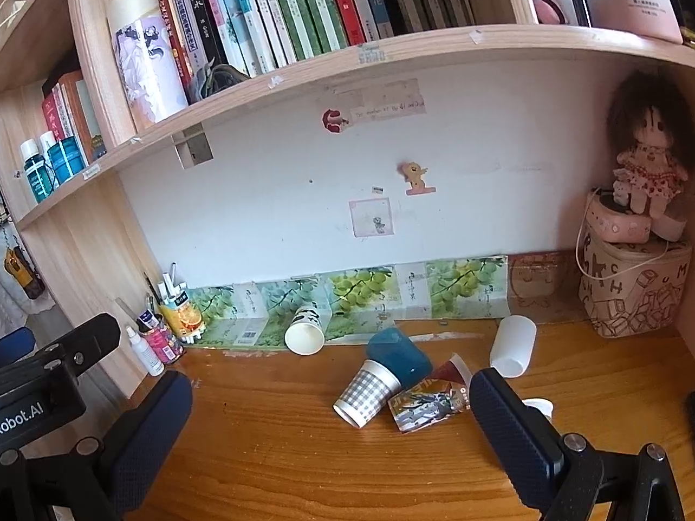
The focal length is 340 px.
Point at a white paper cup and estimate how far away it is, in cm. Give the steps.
Location: (374, 385)
Endpoints: (345, 420), (387, 369)
Apparent size = √((387 - 345)² + (420 - 369)²) = 66 px
Real size ≈ 9.5 cm
Depth = focal length × real size / apparent size = 340 × 9.5 / 66 = 48.9 cm
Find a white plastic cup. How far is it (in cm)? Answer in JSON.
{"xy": [515, 336], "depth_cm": 45.4}
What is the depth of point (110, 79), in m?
0.258
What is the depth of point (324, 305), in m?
0.719
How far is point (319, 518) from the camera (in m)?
0.345
